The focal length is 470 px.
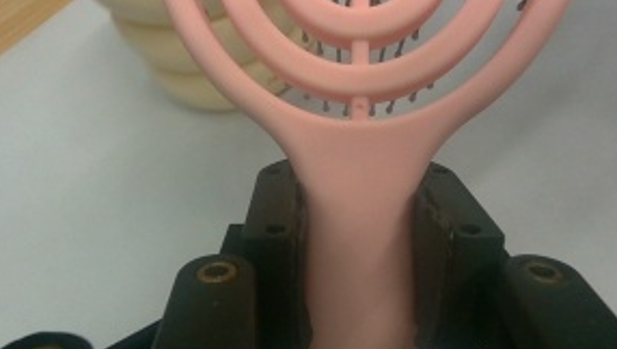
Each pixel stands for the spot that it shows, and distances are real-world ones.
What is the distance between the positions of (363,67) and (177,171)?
0.19m

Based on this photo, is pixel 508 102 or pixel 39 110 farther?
pixel 39 110

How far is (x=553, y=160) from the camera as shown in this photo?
21.3 centimetres

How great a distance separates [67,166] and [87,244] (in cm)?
5.2

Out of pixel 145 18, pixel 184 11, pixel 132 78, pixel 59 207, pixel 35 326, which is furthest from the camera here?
pixel 132 78

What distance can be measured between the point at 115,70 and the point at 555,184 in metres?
0.25

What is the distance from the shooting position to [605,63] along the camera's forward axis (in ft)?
0.75

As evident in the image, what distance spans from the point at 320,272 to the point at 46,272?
0.21 m

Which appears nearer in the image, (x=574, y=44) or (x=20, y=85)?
(x=574, y=44)

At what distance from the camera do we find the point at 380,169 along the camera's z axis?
7.7 cm

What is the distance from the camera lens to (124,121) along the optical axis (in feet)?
0.89

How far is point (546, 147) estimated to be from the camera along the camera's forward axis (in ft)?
0.71

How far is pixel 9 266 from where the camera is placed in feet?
0.80

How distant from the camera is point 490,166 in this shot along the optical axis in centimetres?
21.7

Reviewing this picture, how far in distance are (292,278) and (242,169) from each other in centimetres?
17.8

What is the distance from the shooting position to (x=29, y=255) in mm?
243

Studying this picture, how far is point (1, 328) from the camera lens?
0.23 metres

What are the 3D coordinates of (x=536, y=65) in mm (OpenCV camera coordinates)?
(115, -55, 237)

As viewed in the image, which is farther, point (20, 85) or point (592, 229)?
point (20, 85)

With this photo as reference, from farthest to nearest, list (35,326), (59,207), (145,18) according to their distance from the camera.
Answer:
(59,207)
(35,326)
(145,18)

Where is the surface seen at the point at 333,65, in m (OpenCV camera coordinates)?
(0.004, -0.017, 0.074)

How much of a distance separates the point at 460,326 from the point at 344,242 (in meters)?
0.02

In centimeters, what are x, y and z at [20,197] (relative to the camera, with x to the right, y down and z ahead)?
(-16.1, 1.3, 26.1)
